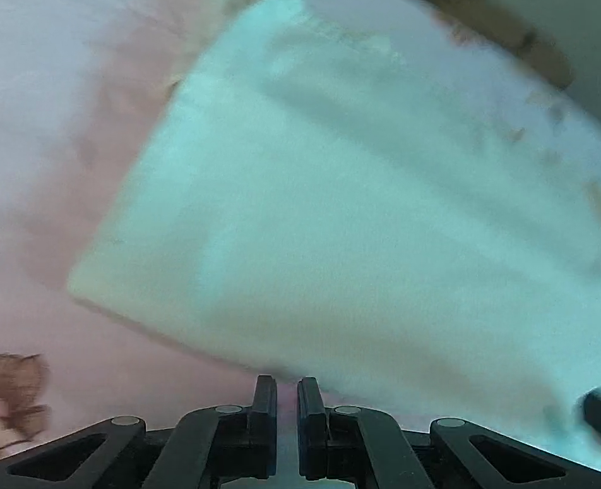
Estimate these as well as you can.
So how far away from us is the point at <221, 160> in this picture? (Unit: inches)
8.0
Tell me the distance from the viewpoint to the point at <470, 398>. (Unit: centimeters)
18.9
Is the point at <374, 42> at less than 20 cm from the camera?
No
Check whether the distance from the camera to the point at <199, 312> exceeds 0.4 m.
No
